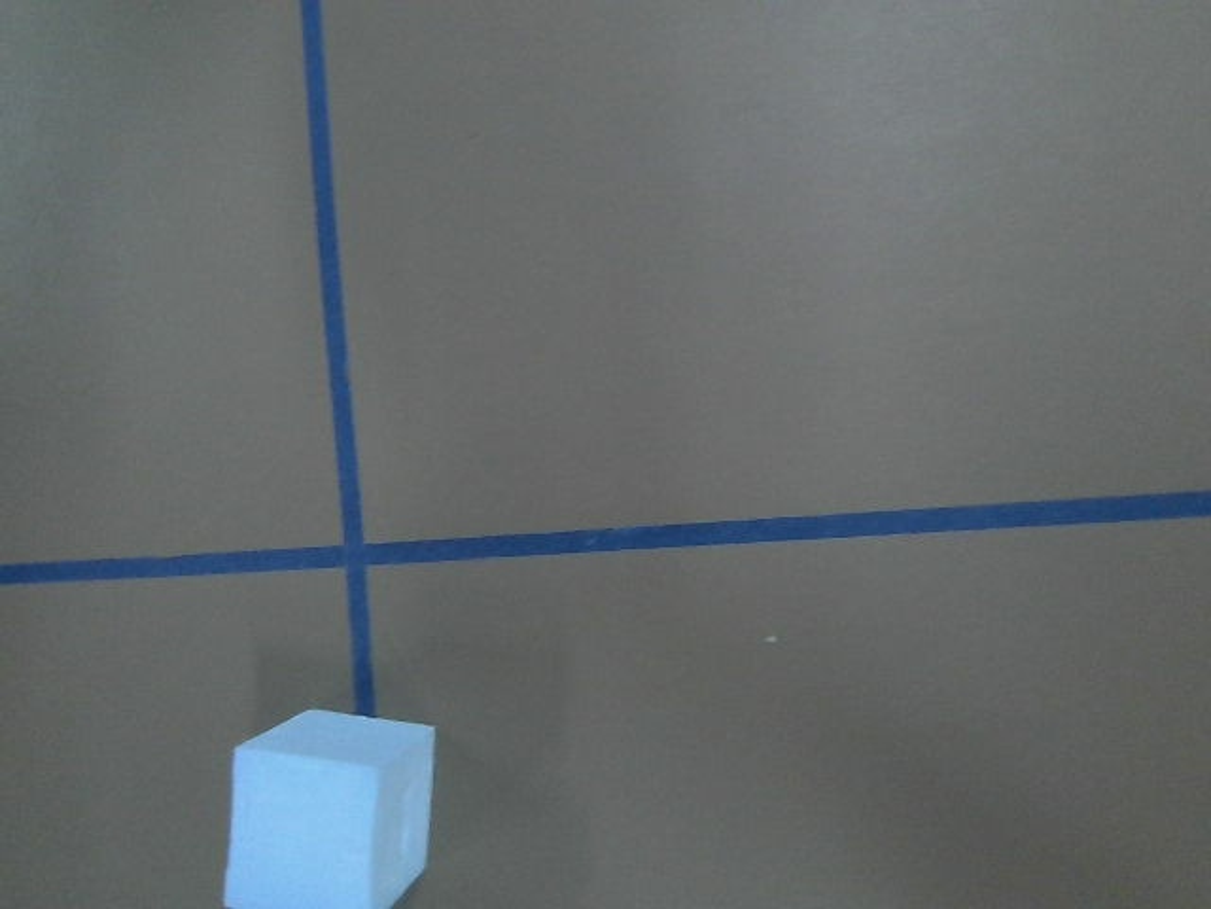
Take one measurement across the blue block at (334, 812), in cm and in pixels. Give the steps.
Actual span ≈ 7.6 cm
Edge pixels: (234, 806), (429, 819)
Span in the image = sqrt((429 - 234)^2 + (819 - 806)^2) = 195 px
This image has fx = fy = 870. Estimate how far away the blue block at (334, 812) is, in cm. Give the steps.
Depth = focal length * actual span / span in the image = 870 * 7.6 / 195 = 33.9 cm
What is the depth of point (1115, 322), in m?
0.342
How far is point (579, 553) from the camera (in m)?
0.376
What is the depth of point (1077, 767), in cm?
33.8
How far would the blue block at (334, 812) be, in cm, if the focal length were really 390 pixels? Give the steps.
Depth = focal length * actual span / span in the image = 390 * 7.6 / 195 = 15.2 cm
